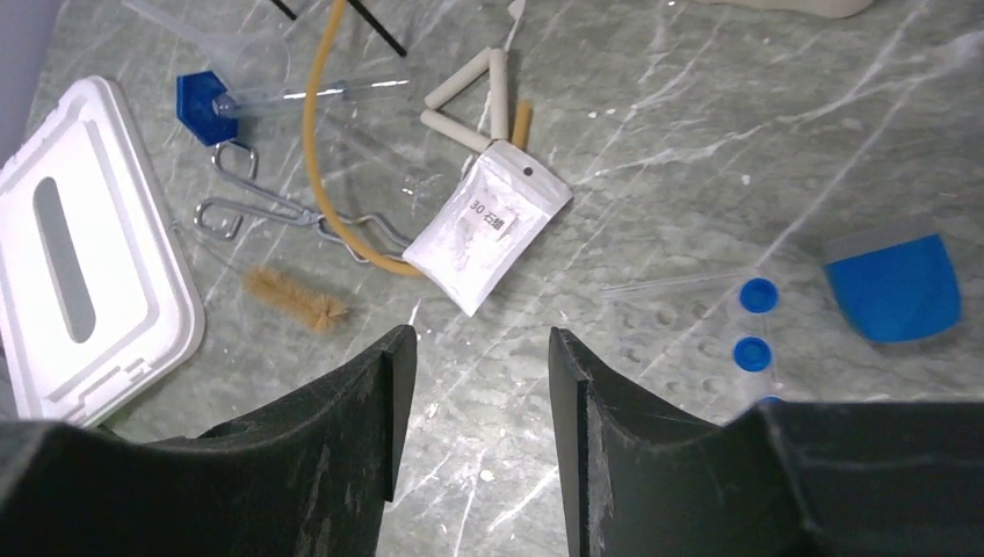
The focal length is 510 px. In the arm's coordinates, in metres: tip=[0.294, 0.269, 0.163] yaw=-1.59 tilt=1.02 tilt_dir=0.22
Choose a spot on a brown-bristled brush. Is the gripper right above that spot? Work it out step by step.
Brown-bristled brush: pixel (316, 308)
Where the gripper would land: (589, 333)
Offset right in the image ≈ -0.180 m
Offset up in the image ≈ 0.018 m
Image right, in the arm's axes = (cos(yaw), sin(yaw)) = (cos(-1.59), sin(-1.59)) = (-0.019, -1.000)
Image up, in the arm's axes = (-sin(yaw), cos(yaw)) = (1.000, -0.019)
Move = offset right * image right + offset up * image up = -0.180 * (-0.019, -1.000) + 0.018 * (1.000, -0.019) = (0.021, 0.180) m
Target = tip + move = (0.294, 0.269) + (0.021, 0.180) = (0.315, 0.449) m
Distance to move = sqrt(0.021^2 + 0.180^2) = 0.181 m
Lined up (within 0.02 m)? 0.181 >= 0.02, so no
